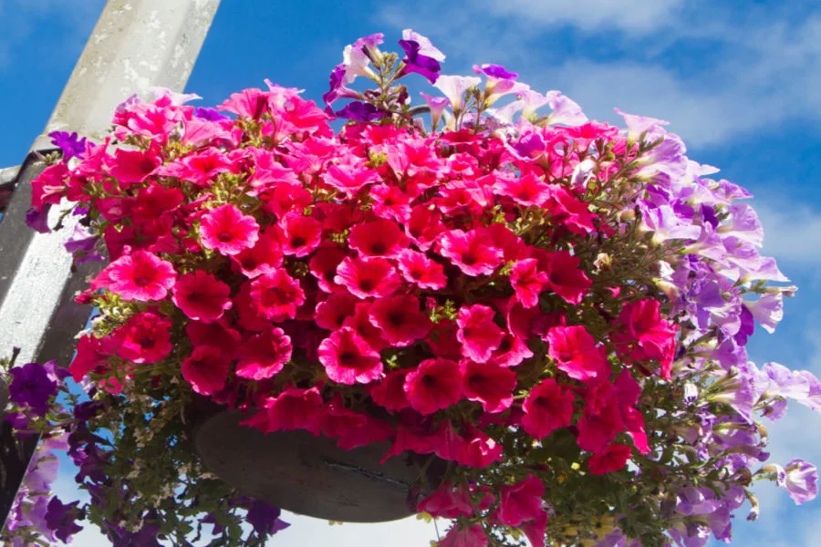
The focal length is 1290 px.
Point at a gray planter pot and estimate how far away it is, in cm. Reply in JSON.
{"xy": [309, 470], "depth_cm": 117.0}
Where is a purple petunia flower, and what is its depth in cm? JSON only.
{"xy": [33, 387], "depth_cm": 129.0}
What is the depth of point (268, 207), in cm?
113.7
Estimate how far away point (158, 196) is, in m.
1.142
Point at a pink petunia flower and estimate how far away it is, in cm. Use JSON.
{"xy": [290, 412], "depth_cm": 107.7}
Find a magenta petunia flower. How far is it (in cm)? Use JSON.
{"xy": [139, 276], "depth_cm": 108.7}
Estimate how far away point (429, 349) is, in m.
1.103
